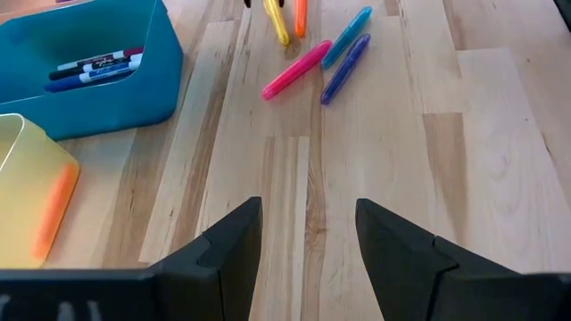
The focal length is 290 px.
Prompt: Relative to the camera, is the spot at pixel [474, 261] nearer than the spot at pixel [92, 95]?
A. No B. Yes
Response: B

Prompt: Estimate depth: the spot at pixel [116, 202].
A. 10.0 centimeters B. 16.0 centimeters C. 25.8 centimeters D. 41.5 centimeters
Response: C

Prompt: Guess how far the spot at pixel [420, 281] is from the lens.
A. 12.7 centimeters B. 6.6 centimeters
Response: B

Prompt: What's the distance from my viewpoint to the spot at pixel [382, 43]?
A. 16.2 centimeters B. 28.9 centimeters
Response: B

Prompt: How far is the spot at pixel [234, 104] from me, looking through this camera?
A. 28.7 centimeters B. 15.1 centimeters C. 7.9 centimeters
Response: A

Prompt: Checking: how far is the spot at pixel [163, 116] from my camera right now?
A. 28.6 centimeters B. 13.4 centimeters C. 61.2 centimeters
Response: A

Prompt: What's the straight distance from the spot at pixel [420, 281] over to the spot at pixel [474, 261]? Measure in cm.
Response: 1.2 centimeters

